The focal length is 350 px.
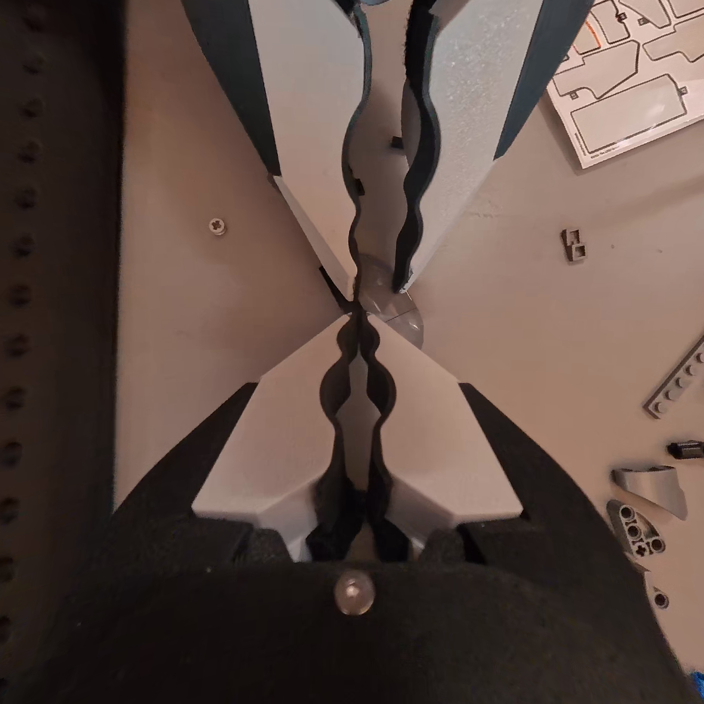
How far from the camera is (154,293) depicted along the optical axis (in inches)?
6.74

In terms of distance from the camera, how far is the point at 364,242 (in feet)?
0.567

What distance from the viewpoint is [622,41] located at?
0.180m

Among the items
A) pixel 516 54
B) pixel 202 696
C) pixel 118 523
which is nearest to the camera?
pixel 202 696

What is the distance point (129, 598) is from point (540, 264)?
19.2cm

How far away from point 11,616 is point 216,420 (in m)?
0.139

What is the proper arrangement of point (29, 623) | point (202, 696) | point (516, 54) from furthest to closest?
point (29, 623) → point (516, 54) → point (202, 696)

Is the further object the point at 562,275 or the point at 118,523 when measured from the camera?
the point at 562,275

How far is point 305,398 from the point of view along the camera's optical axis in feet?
0.295

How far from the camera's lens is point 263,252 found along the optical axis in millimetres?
173

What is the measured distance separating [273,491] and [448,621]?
0.036 meters

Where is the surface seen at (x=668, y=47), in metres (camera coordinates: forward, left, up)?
(0.179, -0.166, 0.160)

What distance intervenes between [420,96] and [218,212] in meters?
0.119

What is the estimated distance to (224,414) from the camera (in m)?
0.085

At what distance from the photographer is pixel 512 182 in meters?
0.176

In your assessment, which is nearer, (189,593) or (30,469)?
(189,593)

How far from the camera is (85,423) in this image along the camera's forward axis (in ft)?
0.500

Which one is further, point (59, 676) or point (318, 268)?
point (318, 268)

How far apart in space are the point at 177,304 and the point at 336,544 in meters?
0.135

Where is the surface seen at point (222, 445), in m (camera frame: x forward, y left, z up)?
(0.077, 0.028, -0.020)

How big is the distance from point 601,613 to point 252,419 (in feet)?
0.238

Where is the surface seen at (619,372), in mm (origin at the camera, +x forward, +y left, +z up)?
(165, -129, -10)

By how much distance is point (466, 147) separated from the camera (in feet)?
0.334
